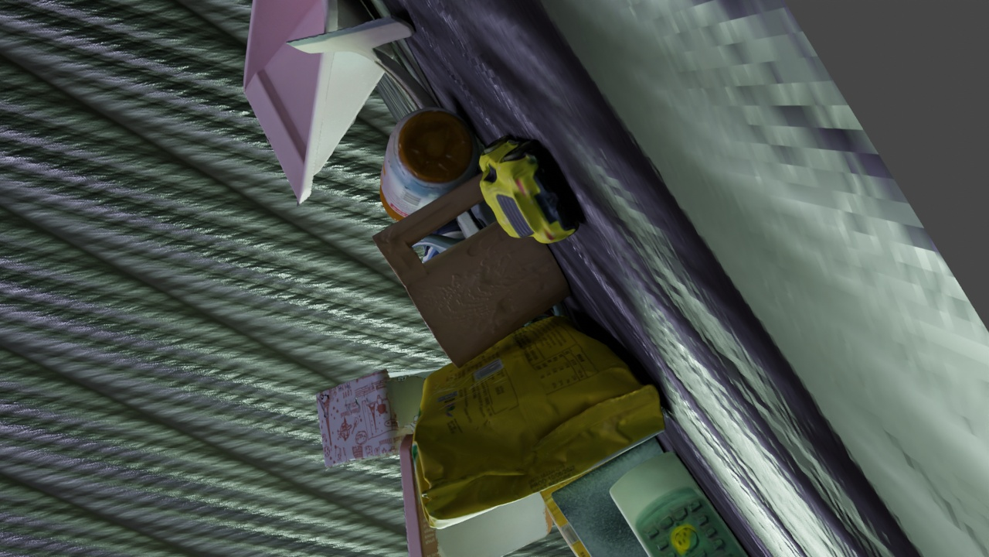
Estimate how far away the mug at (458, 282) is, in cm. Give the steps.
Edges: (433, 201), (516, 330)
True span ≈ 11.5 cm
Span in pixels = √((516 - 433)² + (330 - 201)²) = 153 px
Focal length ≈ 710 px
Depth = focal length · true span / span in pixels = 710 · 11.5 / 153 = 53.4 cm
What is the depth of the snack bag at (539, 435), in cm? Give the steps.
Edges: (422, 507), (656, 391)
True span ≈ 19.1 cm
Span in pixels = √((656 - 422)² + (507 - 391)²) = 261 px
Depth = focal length · true span / span in pixels = 710 · 19.1 / 261 = 52.0 cm
